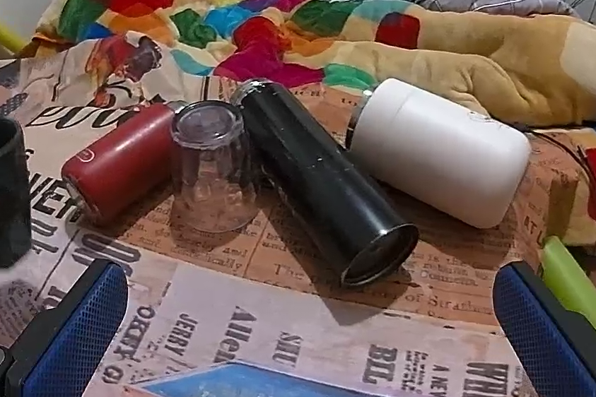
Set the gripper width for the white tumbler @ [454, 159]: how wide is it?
Around 7.8 cm.

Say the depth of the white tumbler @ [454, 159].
Around 30.1 cm.

